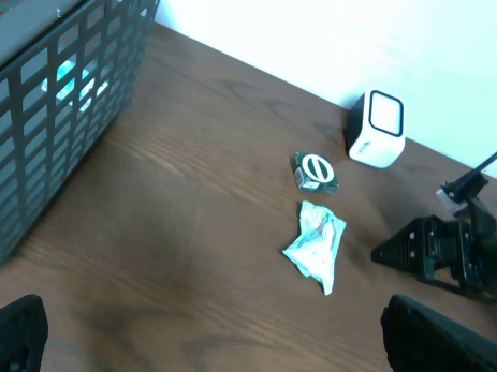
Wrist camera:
distance from fingertips to the crinkled turquoise plastic packet at pixel (310, 252) in cm? -> 37.3 cm
